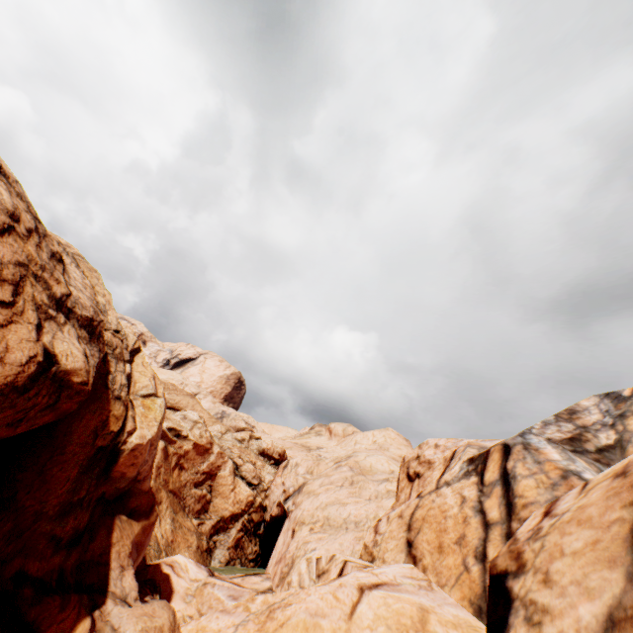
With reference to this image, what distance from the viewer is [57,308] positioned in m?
7.22

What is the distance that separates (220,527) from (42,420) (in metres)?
25.0

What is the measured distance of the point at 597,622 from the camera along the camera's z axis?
11.8ft

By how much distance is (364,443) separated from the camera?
3344cm

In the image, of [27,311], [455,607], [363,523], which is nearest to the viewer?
[27,311]

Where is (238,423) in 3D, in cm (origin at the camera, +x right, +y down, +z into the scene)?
(-976, 1349, 3978)

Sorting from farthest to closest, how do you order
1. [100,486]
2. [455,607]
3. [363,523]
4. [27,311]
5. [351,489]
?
[351,489] > [363,523] > [455,607] > [100,486] > [27,311]

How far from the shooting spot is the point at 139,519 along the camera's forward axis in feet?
35.3

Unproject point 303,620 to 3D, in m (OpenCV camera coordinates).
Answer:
(-0.44, 10.02, 10.43)

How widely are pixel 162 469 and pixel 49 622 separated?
56.6ft

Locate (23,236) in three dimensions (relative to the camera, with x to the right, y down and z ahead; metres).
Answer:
(-6.21, -1.69, 6.71)

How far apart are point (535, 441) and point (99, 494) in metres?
15.1

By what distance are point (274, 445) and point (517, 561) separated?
3027cm

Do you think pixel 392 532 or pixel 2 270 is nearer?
pixel 2 270

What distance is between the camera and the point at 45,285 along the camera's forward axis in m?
6.96

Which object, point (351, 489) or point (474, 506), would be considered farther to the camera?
point (351, 489)

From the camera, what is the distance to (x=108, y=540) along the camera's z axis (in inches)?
362

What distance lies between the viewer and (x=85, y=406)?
29.0 ft

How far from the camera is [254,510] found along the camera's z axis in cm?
2753

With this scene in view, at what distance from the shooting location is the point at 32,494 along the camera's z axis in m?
7.14

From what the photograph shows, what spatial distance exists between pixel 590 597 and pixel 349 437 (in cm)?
3721

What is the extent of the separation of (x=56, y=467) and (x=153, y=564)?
13569mm

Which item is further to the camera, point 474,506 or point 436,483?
point 436,483
